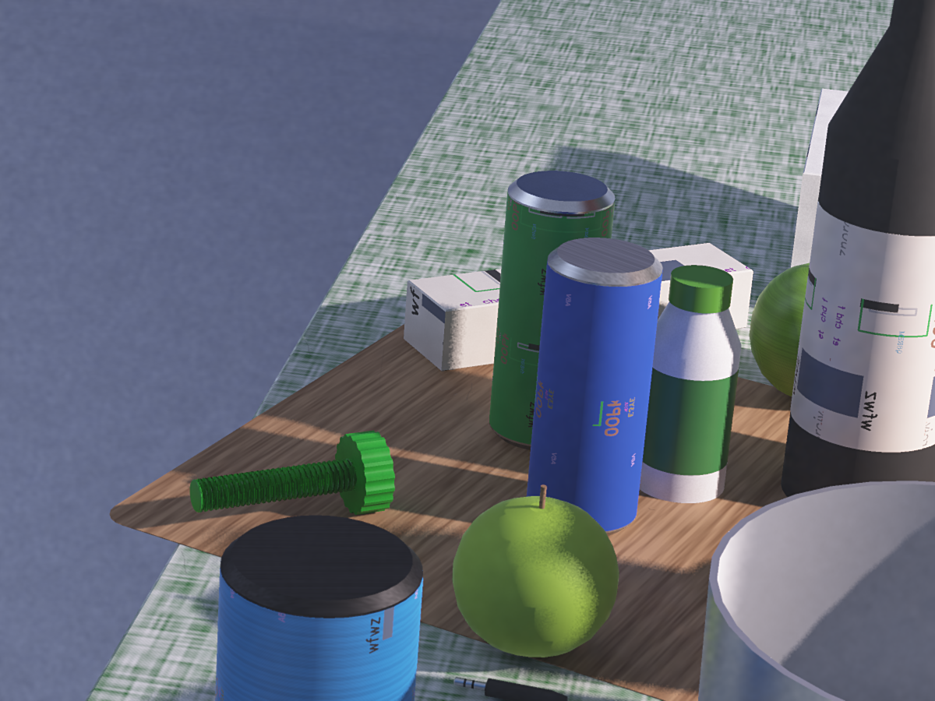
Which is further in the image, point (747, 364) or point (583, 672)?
point (747, 364)

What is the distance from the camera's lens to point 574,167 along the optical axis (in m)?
1.688

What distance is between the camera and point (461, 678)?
1.052 metres

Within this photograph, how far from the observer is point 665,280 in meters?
1.405

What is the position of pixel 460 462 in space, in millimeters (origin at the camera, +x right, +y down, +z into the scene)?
(-3, 56, 1255)

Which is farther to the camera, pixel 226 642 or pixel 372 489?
pixel 372 489

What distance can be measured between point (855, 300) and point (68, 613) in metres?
1.379

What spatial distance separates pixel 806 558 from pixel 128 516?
344mm

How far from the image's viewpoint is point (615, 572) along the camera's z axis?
1.070 m

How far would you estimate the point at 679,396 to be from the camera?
1209 mm

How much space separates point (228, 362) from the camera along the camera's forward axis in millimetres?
2984

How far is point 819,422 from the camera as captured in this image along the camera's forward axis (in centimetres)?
121.3

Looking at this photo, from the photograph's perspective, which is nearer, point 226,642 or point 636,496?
point 226,642

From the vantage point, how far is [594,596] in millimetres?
1055

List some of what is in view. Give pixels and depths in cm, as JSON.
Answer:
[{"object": "plug", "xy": [511, 690], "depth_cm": 104.4}, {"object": "can", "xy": [595, 377], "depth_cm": 115.2}]

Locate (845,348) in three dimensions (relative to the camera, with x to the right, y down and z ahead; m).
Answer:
(0.178, -0.001, 1.191)

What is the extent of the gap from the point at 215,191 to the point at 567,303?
242.3cm

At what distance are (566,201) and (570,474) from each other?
139 millimetres
